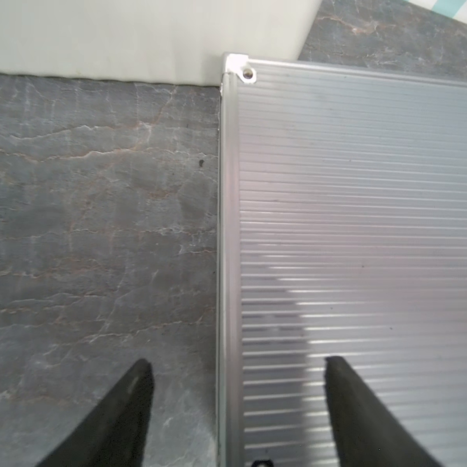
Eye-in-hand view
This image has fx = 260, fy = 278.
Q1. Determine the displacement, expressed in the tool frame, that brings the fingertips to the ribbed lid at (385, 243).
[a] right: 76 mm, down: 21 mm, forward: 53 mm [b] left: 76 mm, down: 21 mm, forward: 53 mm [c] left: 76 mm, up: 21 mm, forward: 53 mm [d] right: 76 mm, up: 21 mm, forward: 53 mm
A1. [d]

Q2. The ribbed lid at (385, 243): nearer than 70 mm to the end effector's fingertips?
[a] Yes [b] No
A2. [b]

